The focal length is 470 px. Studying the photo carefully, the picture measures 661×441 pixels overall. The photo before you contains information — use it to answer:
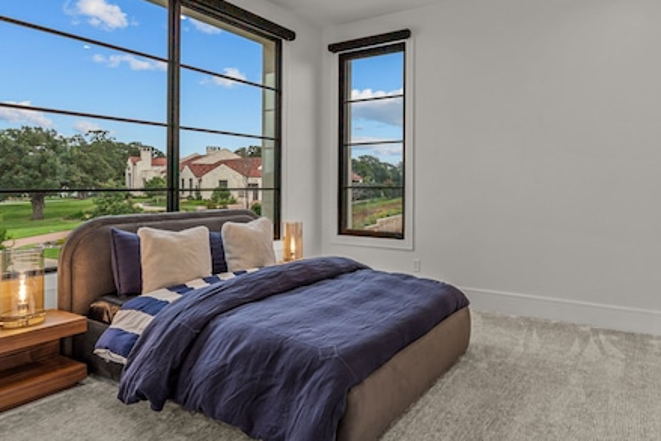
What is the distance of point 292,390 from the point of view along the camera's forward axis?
1979 mm

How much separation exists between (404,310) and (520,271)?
1.95m

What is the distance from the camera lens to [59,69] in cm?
324

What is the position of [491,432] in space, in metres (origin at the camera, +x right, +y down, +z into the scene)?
(0.75, 0.98, 2.17)

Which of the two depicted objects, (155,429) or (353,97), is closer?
(155,429)

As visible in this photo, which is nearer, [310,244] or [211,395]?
[211,395]

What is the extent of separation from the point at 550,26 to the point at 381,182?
2.22m

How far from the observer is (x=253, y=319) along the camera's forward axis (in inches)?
91.6

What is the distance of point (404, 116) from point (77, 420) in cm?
354

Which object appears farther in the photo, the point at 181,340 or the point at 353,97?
the point at 353,97

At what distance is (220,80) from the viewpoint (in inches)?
169

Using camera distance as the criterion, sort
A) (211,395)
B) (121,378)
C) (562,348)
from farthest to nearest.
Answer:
1. (562,348)
2. (121,378)
3. (211,395)

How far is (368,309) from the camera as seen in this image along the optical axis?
2.53m

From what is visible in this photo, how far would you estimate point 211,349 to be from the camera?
7.46ft

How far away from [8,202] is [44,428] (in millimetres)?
1369

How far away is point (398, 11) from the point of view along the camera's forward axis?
4.57 metres

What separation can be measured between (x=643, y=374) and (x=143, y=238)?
10.6 ft

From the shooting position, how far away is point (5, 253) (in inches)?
109

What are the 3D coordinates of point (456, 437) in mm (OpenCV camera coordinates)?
(583, 980, 2147)

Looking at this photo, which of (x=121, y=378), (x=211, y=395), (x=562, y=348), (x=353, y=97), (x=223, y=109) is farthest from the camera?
(x=353, y=97)

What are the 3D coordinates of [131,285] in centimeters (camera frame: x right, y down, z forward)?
(-123, 39, 316)

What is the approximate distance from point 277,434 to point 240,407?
23cm

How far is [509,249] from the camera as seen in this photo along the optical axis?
13.3 feet
